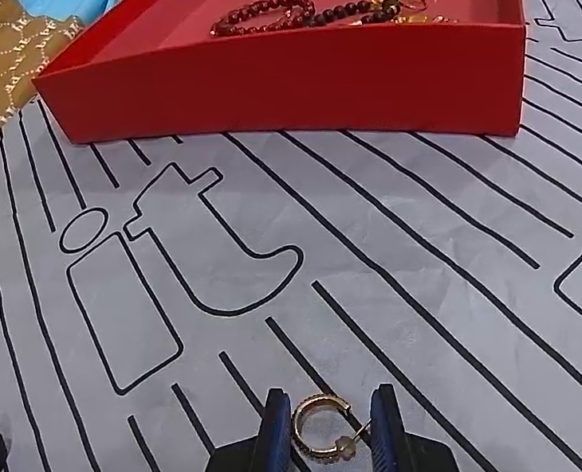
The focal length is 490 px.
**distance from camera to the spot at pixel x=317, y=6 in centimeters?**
31.8 cm.

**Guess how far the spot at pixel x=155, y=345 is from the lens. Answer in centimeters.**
16.0 cm.

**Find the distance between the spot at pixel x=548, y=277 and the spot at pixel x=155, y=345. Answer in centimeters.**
13.0 cm.

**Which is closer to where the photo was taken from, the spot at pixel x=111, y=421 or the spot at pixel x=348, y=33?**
The spot at pixel x=111, y=421.

